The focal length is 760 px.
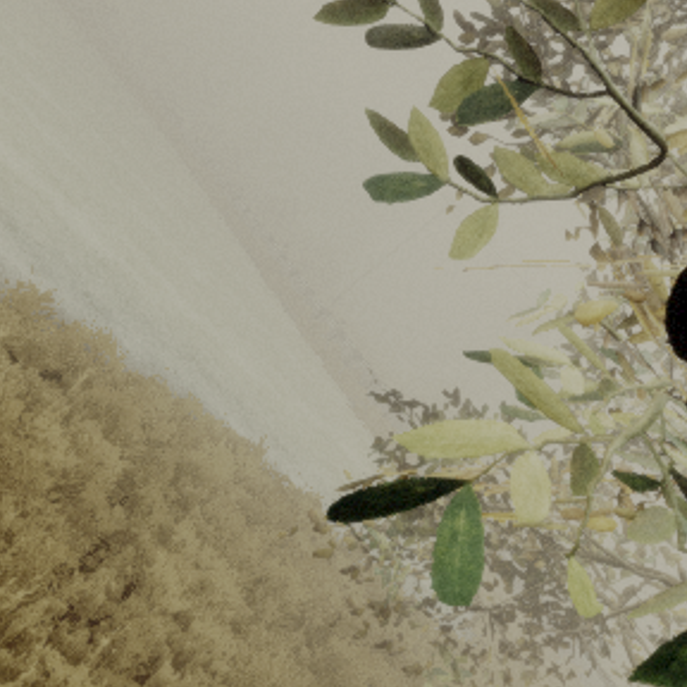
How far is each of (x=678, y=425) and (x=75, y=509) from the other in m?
7.86

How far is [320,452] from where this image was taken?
1952cm

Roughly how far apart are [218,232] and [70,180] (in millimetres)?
19018

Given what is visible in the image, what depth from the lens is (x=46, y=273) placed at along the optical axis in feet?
38.3

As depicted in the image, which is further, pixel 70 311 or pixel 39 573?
pixel 70 311

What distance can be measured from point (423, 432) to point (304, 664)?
7.84 m

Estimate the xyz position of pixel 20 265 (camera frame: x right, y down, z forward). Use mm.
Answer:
(-4614, -1096, 10925)

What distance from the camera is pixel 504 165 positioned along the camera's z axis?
1.83m

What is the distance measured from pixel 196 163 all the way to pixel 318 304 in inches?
600

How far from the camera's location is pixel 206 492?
9.10 m

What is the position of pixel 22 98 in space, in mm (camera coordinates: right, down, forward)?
(-9205, -6988, 22023)

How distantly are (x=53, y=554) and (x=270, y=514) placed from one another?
5.30 m

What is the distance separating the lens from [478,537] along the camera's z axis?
38.8 inches

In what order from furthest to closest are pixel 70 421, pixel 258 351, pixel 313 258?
1. pixel 313 258
2. pixel 258 351
3. pixel 70 421

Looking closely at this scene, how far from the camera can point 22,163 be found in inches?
633

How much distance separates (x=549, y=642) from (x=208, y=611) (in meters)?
4.03

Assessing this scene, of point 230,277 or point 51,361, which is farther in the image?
point 230,277

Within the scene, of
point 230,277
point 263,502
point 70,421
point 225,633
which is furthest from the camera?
point 230,277

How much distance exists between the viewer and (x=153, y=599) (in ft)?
21.1

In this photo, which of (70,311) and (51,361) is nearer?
(51,361)

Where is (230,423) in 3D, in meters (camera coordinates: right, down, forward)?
(-2.08, 1.47, 13.93)

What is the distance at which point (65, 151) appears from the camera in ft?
70.1
